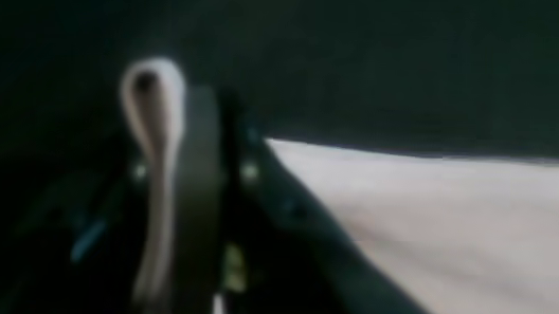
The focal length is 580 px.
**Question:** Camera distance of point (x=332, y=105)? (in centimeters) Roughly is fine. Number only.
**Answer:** 20

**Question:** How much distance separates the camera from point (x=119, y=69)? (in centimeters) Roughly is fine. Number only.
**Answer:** 17

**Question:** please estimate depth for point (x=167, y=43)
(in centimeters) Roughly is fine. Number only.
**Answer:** 18

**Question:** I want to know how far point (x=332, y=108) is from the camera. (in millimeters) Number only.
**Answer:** 205

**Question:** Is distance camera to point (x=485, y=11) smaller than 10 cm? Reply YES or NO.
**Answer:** NO

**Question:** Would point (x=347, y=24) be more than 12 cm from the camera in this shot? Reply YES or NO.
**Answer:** YES

